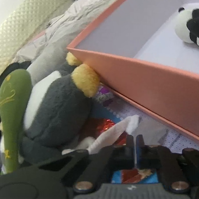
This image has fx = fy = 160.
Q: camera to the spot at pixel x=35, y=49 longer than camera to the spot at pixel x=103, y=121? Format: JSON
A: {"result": true}
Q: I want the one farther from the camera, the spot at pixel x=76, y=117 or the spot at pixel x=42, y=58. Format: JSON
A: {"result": "spot at pixel x=42, y=58"}
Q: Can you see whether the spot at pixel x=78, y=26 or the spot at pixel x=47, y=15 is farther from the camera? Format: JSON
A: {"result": "spot at pixel x=47, y=15"}
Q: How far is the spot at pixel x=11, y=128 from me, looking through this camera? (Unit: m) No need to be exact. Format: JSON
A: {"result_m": 0.27}
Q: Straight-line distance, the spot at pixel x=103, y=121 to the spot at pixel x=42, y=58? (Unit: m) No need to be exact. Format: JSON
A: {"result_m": 0.38}
